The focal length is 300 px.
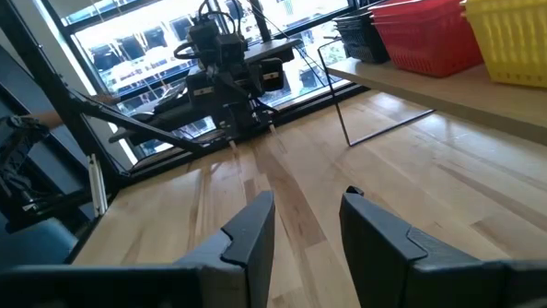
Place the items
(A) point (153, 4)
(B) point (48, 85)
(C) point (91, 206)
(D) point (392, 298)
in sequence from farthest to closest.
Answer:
1. (A) point (153, 4)
2. (C) point (91, 206)
3. (B) point (48, 85)
4. (D) point (392, 298)

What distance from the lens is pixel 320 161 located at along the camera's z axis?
0.533 m

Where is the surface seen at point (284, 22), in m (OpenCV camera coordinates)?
(0.130, -1.570, 3.548)

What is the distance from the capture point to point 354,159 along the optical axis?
1.633ft

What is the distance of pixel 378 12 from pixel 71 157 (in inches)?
83.31

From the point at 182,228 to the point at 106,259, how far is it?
132 mm

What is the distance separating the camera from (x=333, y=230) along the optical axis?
365 mm

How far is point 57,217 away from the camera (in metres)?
0.741

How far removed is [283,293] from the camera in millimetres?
307

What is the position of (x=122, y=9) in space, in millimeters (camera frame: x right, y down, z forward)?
(-1597, -1532, 3173)

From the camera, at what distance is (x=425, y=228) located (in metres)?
0.317

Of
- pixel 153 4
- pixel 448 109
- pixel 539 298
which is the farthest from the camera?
pixel 153 4

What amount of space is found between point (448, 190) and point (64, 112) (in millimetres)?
763

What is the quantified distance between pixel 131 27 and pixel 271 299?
11.965 feet

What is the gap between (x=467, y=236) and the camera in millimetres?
289

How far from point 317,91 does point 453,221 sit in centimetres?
61.9

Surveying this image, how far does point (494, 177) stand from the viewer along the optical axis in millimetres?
347

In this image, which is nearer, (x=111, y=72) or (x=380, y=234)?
(x=380, y=234)

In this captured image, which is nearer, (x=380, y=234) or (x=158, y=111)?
(x=380, y=234)

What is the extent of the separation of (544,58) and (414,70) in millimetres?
131

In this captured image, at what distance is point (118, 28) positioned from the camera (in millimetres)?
3218

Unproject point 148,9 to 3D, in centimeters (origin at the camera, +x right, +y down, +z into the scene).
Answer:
(-134.7, -155.9, 322.7)

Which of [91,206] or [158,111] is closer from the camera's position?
[91,206]
